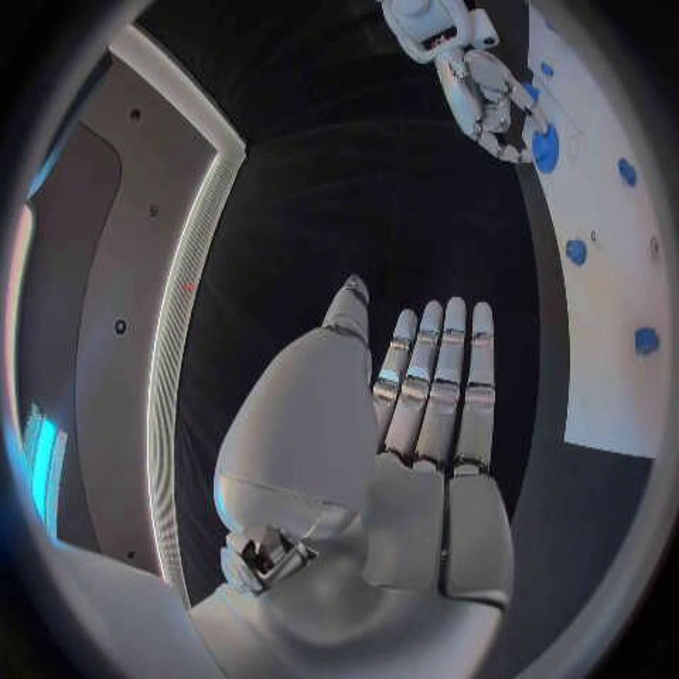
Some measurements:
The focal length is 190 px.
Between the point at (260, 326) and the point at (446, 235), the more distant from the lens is the point at (260, 326).
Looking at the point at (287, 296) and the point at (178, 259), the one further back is the point at (178, 259).
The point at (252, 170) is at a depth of one hundred ten centimetres.
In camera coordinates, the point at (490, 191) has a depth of fifty-seven centimetres.
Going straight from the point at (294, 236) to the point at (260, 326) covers thirty-five centimetres.
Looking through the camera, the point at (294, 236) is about eighty centimetres away.
